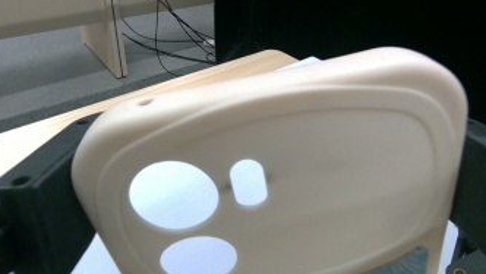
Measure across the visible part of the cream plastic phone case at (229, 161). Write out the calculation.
Real span: about 8.8 cm
Edges: (73, 161), (458, 161)
Apparent span = 458 - 73 = 385 px
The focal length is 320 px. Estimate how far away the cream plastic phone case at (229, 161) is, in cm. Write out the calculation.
Depth = focal length * real span / apparent span = 320 * 8.8 / 385 = 7.3 cm
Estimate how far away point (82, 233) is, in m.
0.073
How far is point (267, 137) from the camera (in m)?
0.067
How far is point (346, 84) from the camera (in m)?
0.065
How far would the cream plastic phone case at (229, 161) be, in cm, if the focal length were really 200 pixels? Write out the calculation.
Depth = focal length * real span / apparent span = 200 * 8.8 / 385 = 4.6 cm
